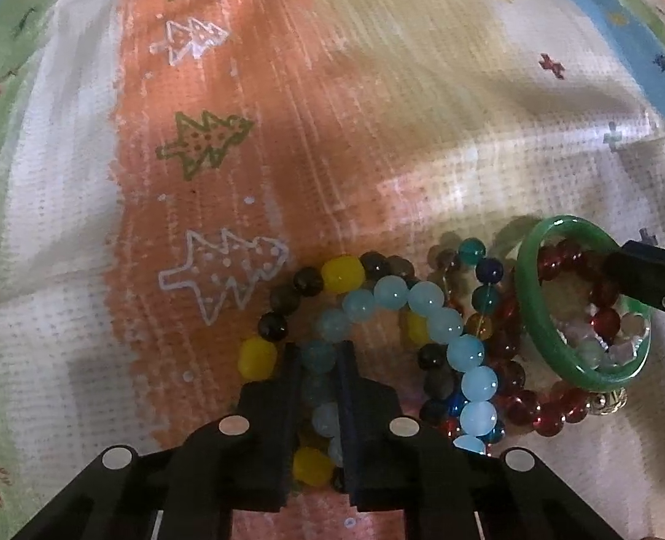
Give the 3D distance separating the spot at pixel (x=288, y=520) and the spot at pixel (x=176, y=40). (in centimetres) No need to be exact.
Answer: It's about 22 cm.
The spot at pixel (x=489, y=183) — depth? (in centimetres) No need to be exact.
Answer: Looks like 14 cm.
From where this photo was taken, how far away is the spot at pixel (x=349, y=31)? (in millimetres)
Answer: It's roughly 163 mm from the lens.
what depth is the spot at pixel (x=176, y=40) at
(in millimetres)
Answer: I'd estimate 159 mm.
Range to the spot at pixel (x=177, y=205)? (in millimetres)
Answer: I'd estimate 132 mm.
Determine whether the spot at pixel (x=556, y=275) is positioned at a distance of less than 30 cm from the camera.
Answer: yes
